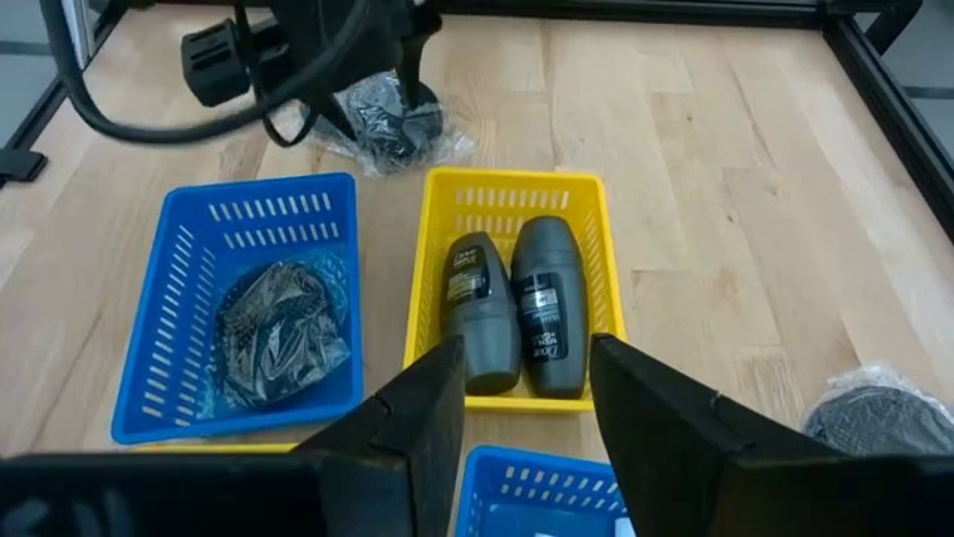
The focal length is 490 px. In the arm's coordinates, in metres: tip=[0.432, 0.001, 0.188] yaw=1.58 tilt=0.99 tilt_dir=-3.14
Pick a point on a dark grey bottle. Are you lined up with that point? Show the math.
Dark grey bottle: pixel (479, 308)
Spot straight below the gripper: (495, 504)
Gap right in the image: about -0.009 m
Gap up in the image: about 0.094 m
Image right, in the arm's axes = (cos(yaw), sin(yaw)) = (cos(1.58), sin(1.58)) = (-0.009, 1.000)
Image up, in the arm's axes = (-sin(yaw), cos(yaw)) = (-1.000, -0.009)
Move = gap right * image right + gap up * image up = -0.009 * (-0.009, 1.000) + 0.094 * (-1.000, -0.009) = (-0.094, -0.010) m
Target = tip + move = (0.432, 0.001) + (-0.094, -0.010) = (0.338, -0.009) m
Distance to move = sqrt((-0.094)^2 + (-0.010)^2) = 0.095 m
Lined up (within 0.02 m)? 0.095 >= 0.02, so no
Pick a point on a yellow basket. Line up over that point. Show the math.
Yellow basket: pixel (479, 200)
Spot straight below the gripper: (495, 504)
Gap right in the image: about -0.010 m
Gap up in the image: about 0.178 m
Image right, in the arm's axes = (cos(yaw), sin(yaw)) = (cos(1.58), sin(1.58)) = (-0.009, 1.000)
Image up, in the arm's axes = (-sin(yaw), cos(yaw)) = (-1.000, -0.009)
Move = gap right * image right + gap up * image up = -0.010 * (-0.009, 1.000) + 0.178 * (-1.000, -0.009) = (-0.178, -0.012) m
Target = tip + move = (0.432, 0.001) + (-0.178, -0.012) = (0.254, -0.011) m
Distance to move = sqrt((-0.178)^2 + (-0.012)^2) = 0.178 m
Already lined up (within 0.02 m)? 0.178 >= 0.02, so no
